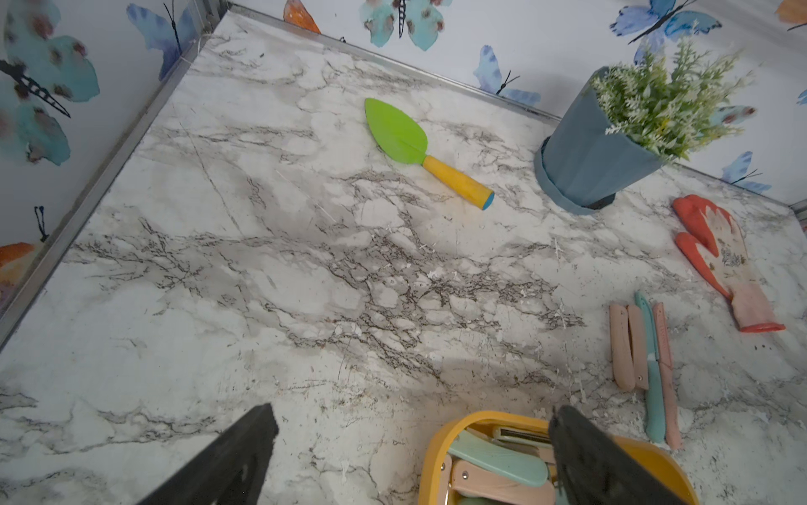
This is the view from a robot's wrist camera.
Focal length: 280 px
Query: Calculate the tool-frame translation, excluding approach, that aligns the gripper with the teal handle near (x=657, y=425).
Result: It's 286 mm right and 219 mm down.
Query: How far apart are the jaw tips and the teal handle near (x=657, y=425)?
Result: 388 mm from the fingertips.
